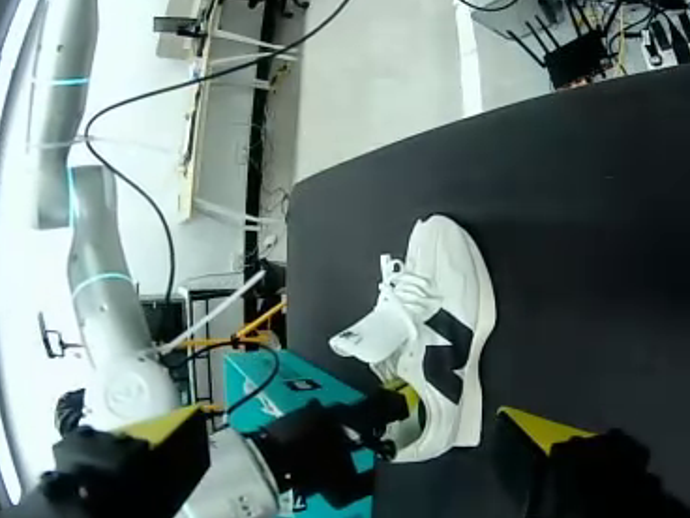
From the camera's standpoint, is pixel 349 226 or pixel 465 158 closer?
pixel 465 158

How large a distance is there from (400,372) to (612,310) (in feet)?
0.757

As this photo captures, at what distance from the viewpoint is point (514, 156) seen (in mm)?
402

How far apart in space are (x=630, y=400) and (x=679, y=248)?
142 millimetres

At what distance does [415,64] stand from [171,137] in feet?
7.619

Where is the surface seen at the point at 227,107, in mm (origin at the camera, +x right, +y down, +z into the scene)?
(-1094, -1424, 3409)

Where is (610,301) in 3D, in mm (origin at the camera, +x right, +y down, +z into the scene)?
(243, 36, 302)

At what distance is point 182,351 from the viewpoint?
2.776m

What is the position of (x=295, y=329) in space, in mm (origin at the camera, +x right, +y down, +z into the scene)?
(-115, 162, 902)

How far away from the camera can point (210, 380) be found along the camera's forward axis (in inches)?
127.23

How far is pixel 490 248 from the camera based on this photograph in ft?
1.421

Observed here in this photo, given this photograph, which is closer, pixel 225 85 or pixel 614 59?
pixel 614 59

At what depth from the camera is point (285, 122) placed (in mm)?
3055

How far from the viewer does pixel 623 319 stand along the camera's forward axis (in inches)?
11.39

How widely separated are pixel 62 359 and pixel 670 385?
3.676m

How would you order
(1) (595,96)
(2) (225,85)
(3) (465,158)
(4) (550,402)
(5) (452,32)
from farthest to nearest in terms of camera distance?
(2) (225,85) → (5) (452,32) → (3) (465,158) → (4) (550,402) → (1) (595,96)

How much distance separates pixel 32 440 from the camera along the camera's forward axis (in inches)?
96.47

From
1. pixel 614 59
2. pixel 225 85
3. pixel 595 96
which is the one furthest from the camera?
pixel 225 85

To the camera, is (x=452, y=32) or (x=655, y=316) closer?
(x=655, y=316)

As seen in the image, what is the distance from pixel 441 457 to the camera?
48.3 centimetres

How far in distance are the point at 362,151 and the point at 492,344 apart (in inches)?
71.04

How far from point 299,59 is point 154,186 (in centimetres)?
160.2

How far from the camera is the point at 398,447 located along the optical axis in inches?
16.87
